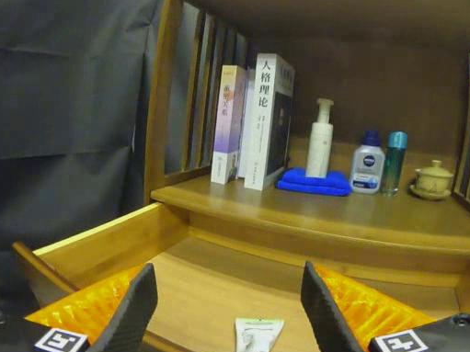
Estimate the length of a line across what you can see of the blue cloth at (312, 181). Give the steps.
True size ≈ 12.8 cm
Edges: (280, 179), (349, 184)
Apparent size = sqrt((349 - 280)^2 + (184 - 179)^2) = 69 px
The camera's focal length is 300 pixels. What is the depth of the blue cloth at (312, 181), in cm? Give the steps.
Distance = focal length * true size / apparent size = 300 * 12.8 / 69 = 55.7 cm
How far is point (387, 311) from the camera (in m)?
0.086
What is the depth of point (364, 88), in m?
0.629
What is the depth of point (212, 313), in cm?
32.4
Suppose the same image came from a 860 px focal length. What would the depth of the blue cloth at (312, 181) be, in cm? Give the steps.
Distance = focal length * true size / apparent size = 860 * 12.8 / 69 = 159.5 cm
